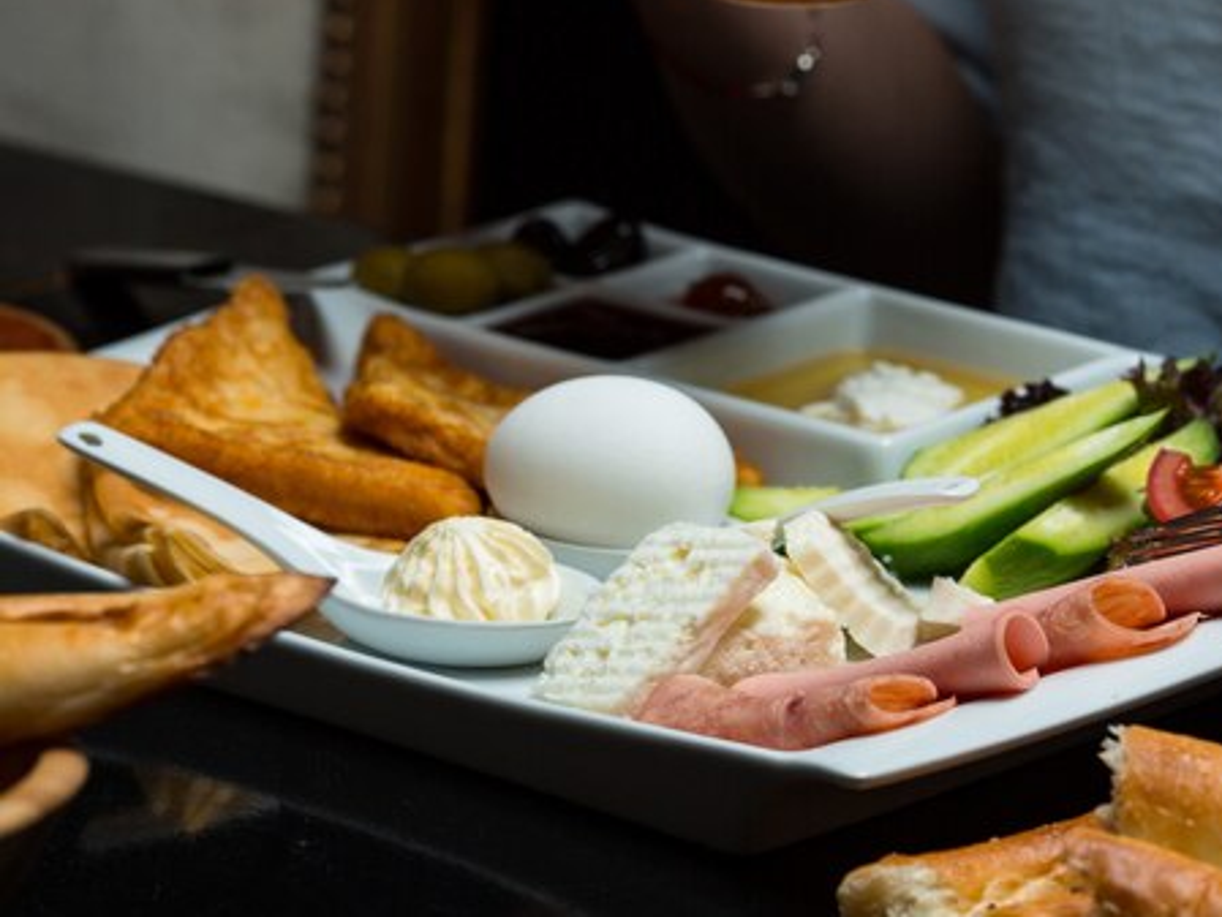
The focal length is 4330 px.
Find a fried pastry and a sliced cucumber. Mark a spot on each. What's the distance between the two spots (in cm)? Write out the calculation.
Fried pastry: pixel (278, 425), depth ≈ 95.9 cm
Sliced cucumber: pixel (997, 504), depth ≈ 89.2 cm
Difference in the image plane ≈ 15.7 cm
Depth difference = 95.9 - 89.2 = 6.7 cm
Distance = √(difference in the image plane² + depth difference²) = √(15.7² + 6.7²) = 17.1 cm
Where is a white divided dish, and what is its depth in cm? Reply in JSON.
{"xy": [872, 336], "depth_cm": 108.2}
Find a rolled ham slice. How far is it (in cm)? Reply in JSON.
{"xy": [793, 708], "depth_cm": 78.6}
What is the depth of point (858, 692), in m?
0.783
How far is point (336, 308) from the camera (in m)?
1.064
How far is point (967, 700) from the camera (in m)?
0.801
